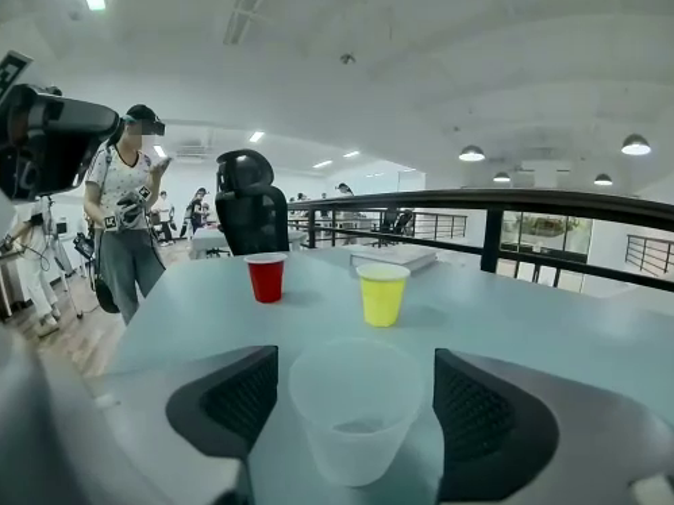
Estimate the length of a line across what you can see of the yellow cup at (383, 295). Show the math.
True size ≈ 5.8 cm
Opposite edges: (361, 295), (403, 295)
Size in pixels = 403 - 361 = 42 px
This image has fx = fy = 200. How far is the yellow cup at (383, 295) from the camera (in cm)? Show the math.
Depth = focal length × true size / size in pixels = 200 × 5.8 / 42 = 27.6 cm
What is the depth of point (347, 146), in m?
3.67
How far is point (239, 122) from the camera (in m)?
2.44
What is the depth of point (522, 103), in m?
2.83
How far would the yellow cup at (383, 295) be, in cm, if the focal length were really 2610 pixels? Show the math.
Depth = focal length × true size / size in pixels = 2610 × 5.8 / 42 = 360.4 cm
